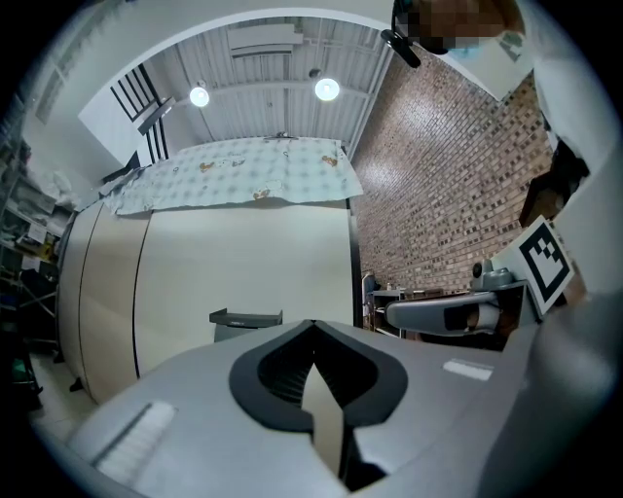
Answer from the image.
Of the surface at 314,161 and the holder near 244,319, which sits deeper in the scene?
surface at 314,161
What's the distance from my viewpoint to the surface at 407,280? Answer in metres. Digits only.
2.008
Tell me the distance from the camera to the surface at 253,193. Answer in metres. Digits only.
0.485
